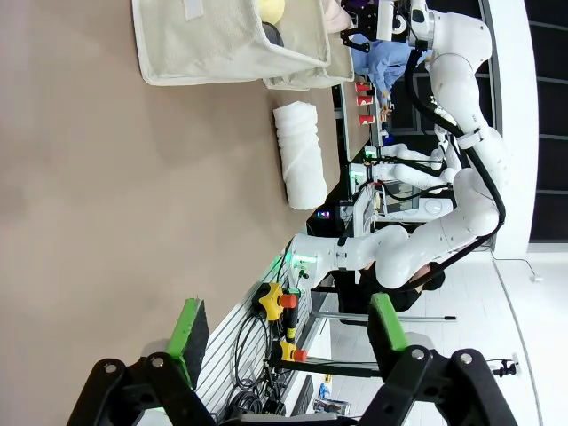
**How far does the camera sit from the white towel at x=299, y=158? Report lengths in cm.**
59.6

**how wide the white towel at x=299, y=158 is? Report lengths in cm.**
8.2

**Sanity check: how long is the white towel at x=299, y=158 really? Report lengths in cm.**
20.8

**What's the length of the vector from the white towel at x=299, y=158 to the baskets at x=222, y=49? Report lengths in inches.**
13.8

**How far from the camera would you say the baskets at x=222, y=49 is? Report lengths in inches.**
10.2

